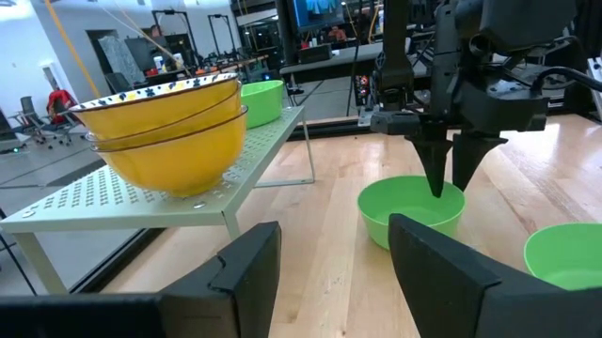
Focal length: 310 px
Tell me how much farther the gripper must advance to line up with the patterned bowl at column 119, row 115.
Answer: 86 mm
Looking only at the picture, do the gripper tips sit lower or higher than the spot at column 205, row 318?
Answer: higher
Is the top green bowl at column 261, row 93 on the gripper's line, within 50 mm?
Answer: nope
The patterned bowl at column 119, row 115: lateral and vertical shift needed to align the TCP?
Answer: 121 mm left / 25 mm up
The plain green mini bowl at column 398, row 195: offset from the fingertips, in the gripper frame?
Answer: 112 mm right / 108 mm down / 265 mm forward
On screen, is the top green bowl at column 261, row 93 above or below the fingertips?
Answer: above
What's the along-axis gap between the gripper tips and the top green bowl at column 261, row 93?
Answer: 326 mm
